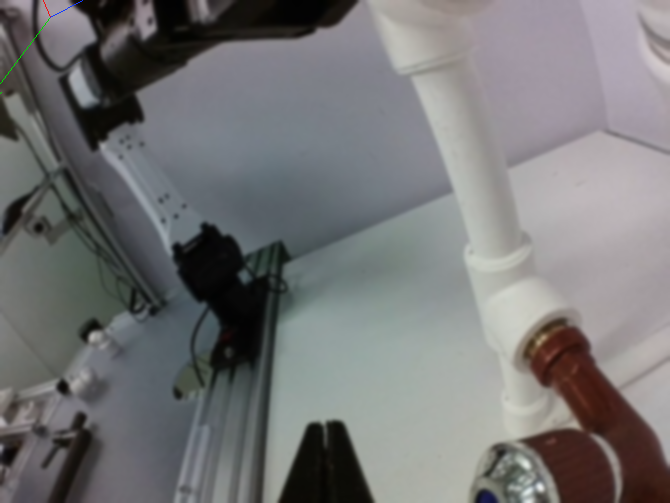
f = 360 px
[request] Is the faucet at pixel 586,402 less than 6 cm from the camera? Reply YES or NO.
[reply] NO
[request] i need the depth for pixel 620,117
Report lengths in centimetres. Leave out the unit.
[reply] 53.6
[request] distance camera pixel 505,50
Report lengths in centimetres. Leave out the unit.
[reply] 53.1
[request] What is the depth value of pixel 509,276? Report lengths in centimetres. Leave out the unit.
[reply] 14.5
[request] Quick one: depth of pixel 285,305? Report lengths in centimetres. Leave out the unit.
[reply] 55.3
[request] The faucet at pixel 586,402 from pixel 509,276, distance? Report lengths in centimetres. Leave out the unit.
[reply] 6.5
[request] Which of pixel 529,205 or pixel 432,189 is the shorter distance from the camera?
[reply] pixel 529,205
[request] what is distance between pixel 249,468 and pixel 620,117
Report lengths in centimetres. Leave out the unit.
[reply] 86.5
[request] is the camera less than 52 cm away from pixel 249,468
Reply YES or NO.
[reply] YES
